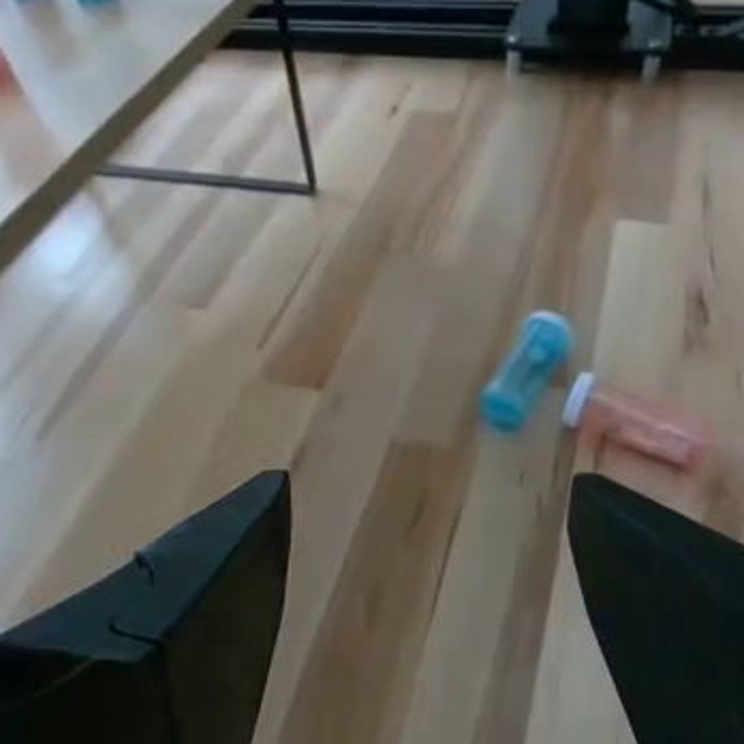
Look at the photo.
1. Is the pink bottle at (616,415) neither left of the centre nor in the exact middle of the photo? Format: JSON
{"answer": "yes"}
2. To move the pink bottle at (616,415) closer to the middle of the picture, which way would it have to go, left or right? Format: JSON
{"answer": "left"}
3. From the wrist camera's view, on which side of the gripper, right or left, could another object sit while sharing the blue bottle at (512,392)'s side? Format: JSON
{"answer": "right"}
